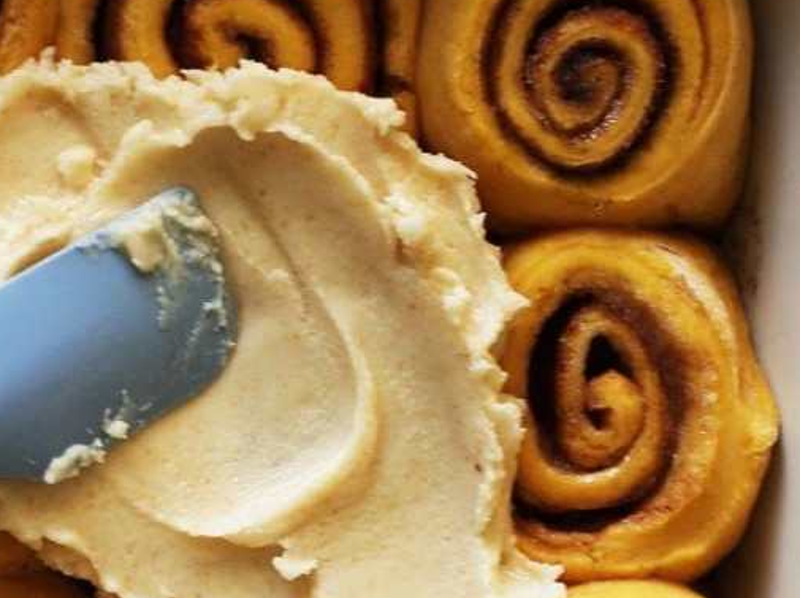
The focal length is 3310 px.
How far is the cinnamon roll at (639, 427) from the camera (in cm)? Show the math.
Edge pixels: (639, 233), (639, 580)
Real span ≈ 6.4 cm
Span in the image = 580 - 233 = 347 px
Distance = focal length × real span / span in the image = 3310 × 6.4 / 347 = 61.0 cm
